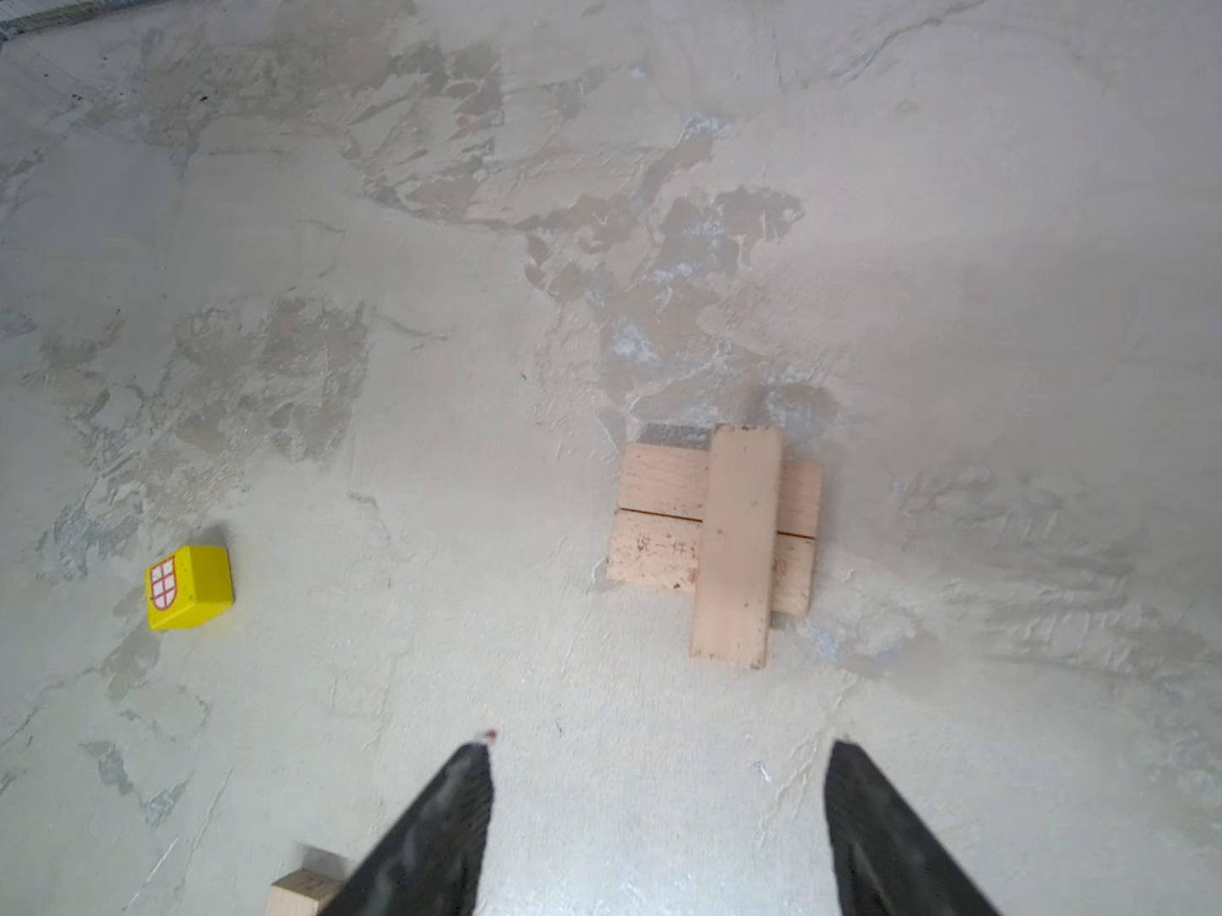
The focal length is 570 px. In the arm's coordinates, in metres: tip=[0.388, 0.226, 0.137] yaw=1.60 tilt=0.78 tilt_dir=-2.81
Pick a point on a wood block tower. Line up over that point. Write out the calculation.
Wood block tower: at (721, 541)
Going straight down, the gripper lands at: (747, 699)
Gap right in the picture ~ -0.003 m
Gap up in the picture ~ 0.050 m
Picture right, in the arm's axes = (cos(yaw), sin(yaw)) = (cos(1.60), sin(1.60)) = (-0.029, 1.000)
Picture up, in the arm's axes = (-sin(yaw), cos(yaw)) = (-1.000, -0.029)
Move = gap right * picture right + gap up * picture up = -0.003 * (-0.029, 1.000) + 0.050 * (-1.000, -0.029) = (-0.050, -0.004) m
Target = tip + move = (0.388, 0.226) + (-0.050, -0.004) = (0.338, 0.222) m
Length of the move = sqrt((-0.050)**2 + (-0.004)**2) = 0.050 m
Lined up before moving (within 0.02 m)? 0.050 >= 0.02, so no
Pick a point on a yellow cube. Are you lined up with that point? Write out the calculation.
Yellow cube: at (191, 585)
Going straight down, the gripper lands at: (747, 699)
Gap right in the picture ~ -0.249 m
Gap up in the picture ~ 0.042 m
Picture right, in the arm's axes = (cos(yaw), sin(yaw)) = (cos(1.60), sin(1.60)) = (-0.029, 1.000)
Picture up, in the arm's axes = (-sin(yaw), cos(yaw)) = (-1.000, -0.029)
Move = gap right * picture right + gap up * picture up = -0.249 * (-0.029, 1.000) + 0.042 * (-1.000, -0.029) = (-0.035, -0.250) m
Target = tip + move = (0.388, 0.226) + (-0.035, -0.250) = (0.353, -0.024) m
Length of the move = sqrt((-0.035)**2 + (-0.250)**2) = 0.252 m
Lined up (within 0.02 m)? 0.252 >= 0.02, so no
